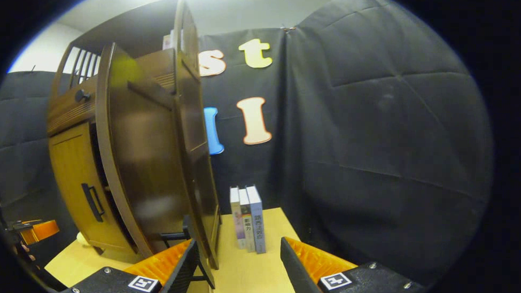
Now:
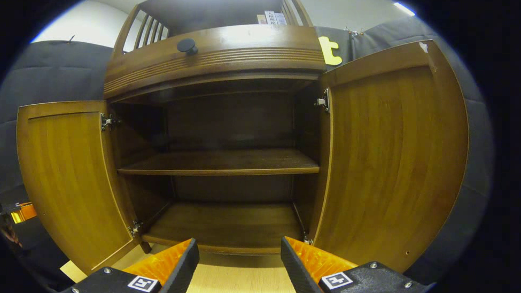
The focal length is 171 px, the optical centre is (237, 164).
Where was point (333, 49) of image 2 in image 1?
[263, 51]
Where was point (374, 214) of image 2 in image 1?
[173, 223]
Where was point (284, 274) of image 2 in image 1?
hidden
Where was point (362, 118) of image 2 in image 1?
[162, 137]
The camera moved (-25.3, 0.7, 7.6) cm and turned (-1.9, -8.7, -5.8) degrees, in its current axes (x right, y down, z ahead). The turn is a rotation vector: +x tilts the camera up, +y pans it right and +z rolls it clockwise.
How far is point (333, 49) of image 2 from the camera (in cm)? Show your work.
In image 1: (263, 51)
Lens distortion: too large to triangulate
Depth by eye: about 77.0 cm
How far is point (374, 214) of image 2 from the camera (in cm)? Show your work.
In image 1: (173, 223)
Lens distortion: too large to triangulate
Depth by eye: about 16.6 cm
